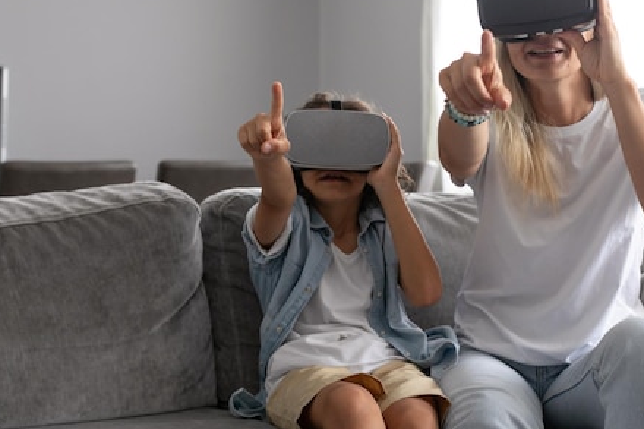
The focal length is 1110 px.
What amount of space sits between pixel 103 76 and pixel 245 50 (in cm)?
84

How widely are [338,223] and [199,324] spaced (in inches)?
11.3

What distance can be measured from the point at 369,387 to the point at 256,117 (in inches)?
16.5

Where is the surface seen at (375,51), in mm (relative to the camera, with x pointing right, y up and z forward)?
(279, 849, 5790)

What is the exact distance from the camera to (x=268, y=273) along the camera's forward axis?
5.90ft

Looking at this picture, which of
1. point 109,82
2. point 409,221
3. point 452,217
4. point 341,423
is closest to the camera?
point 341,423

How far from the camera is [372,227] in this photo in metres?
1.84

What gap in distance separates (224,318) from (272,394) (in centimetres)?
28

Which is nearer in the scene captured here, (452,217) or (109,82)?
(452,217)

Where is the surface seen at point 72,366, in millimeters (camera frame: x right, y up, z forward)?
(-387, -236, 1740)

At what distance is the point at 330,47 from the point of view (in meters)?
6.23

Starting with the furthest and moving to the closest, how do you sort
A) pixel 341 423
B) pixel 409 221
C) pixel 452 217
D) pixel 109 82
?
1. pixel 109 82
2. pixel 452 217
3. pixel 409 221
4. pixel 341 423

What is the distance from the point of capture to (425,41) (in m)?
5.22

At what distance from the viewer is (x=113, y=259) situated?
1.81 meters

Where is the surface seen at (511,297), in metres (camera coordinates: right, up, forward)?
(0.29, -0.13, 1.68)

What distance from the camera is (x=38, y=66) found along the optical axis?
5.49 metres

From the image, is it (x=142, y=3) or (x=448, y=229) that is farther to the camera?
(x=142, y=3)

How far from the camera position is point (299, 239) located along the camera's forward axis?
177 centimetres

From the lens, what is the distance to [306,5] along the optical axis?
20.6ft

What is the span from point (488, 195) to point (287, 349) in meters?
0.39

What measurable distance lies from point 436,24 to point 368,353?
12.2ft

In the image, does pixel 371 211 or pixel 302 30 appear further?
pixel 302 30

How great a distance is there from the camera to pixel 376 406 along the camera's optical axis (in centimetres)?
151
